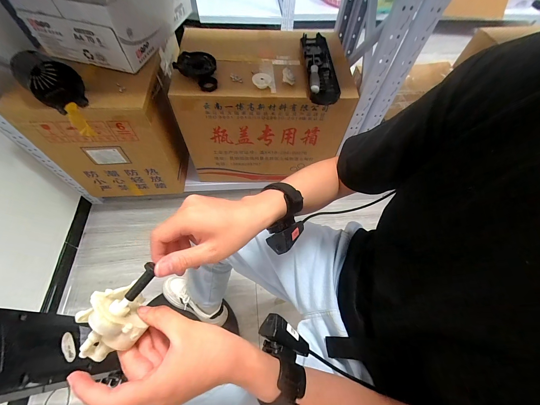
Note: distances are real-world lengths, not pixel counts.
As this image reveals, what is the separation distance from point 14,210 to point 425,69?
5.693 feet

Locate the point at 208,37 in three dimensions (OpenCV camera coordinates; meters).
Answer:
(-0.254, -0.685, 0.981)

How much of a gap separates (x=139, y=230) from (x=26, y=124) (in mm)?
589

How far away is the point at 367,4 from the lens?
783mm

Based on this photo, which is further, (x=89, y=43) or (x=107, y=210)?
(x=107, y=210)

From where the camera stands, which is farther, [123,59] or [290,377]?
[123,59]

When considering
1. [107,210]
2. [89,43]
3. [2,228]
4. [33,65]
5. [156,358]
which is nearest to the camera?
[156,358]

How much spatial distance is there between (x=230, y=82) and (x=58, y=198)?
0.896 metres

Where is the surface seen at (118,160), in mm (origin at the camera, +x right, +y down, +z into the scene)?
(-554, -154, 865)

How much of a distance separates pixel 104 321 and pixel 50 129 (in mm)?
820

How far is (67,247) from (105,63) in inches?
31.58

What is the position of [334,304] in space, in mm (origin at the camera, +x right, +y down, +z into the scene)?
(116, 182, 423)

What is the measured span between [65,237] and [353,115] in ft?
4.204

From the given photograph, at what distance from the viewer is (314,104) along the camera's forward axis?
70.5 centimetres

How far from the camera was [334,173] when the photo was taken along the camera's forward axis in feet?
1.268

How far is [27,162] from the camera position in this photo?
2.878 ft

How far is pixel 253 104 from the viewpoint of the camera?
727mm

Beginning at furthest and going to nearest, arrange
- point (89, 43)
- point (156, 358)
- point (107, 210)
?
point (107, 210), point (89, 43), point (156, 358)

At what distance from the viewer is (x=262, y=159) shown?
96.3 centimetres

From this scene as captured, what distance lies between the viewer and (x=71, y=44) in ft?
2.472

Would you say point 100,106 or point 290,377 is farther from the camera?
point 100,106

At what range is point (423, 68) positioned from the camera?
1.022 m

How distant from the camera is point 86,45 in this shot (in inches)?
29.10
